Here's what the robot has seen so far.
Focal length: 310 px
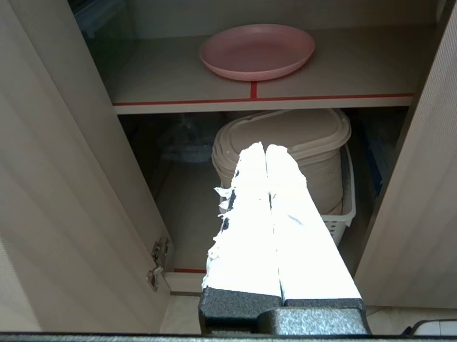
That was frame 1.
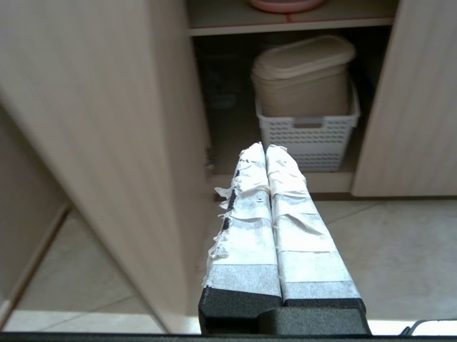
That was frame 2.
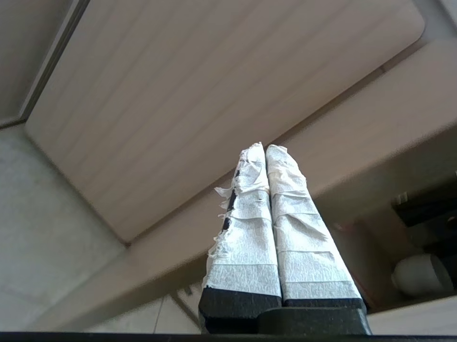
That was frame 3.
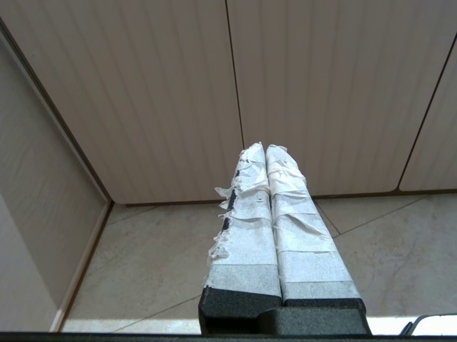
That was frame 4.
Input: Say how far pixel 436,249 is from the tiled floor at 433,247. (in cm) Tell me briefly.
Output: My estimate is 0.8cm.
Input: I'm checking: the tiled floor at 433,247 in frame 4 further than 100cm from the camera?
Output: no
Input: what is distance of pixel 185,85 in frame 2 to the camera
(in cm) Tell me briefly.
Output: I'd say 63.6cm.
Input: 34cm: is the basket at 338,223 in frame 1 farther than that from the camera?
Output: yes
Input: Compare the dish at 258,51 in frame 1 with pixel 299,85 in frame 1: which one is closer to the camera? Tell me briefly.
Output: It looks like pixel 299,85 in frame 1 is nearer.
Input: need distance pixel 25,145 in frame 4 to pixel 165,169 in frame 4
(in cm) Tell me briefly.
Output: roughly 31.4cm
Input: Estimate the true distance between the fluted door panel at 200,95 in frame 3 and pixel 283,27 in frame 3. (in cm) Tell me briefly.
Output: They're about 18.4cm apart.
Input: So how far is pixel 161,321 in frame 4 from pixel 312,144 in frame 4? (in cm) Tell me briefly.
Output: 55.5cm or so.
